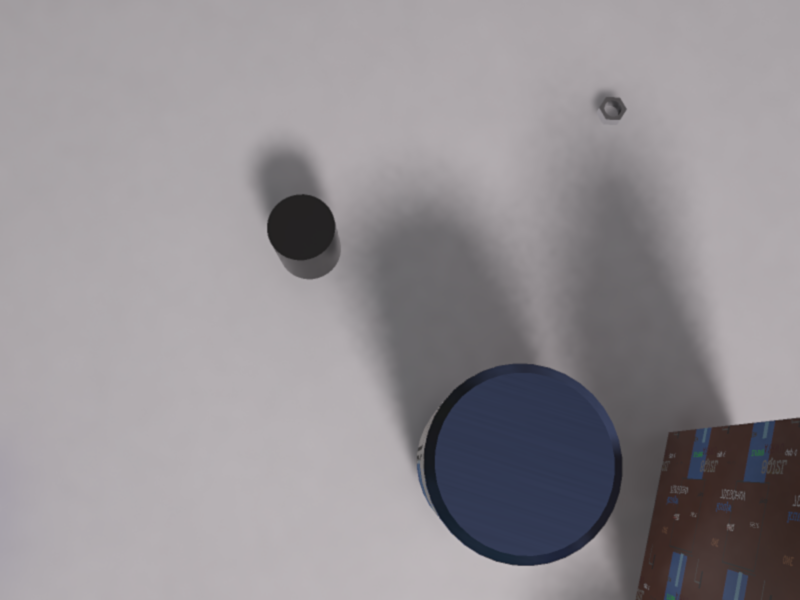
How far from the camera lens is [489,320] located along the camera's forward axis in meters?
0.431

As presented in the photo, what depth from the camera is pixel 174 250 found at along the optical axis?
43.7 centimetres

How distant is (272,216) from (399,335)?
0.291ft

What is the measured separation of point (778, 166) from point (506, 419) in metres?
0.240

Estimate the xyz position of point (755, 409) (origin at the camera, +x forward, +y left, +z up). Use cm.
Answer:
(42.3, -17.8, -5.5)

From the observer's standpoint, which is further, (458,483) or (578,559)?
(578,559)

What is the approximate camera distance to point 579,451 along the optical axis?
1.016 feet

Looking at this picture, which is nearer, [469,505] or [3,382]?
[469,505]

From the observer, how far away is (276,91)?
0.454 metres

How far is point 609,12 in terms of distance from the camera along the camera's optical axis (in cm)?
46.4

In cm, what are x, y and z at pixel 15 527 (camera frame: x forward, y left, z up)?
(41.0, 18.7, -11.1)

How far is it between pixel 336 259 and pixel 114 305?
0.381ft

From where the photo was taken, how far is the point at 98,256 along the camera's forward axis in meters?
0.436

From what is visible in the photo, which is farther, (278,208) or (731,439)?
(278,208)

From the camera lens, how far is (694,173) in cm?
44.6

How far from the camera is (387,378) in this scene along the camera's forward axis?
0.425m

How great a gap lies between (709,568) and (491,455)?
0.326ft
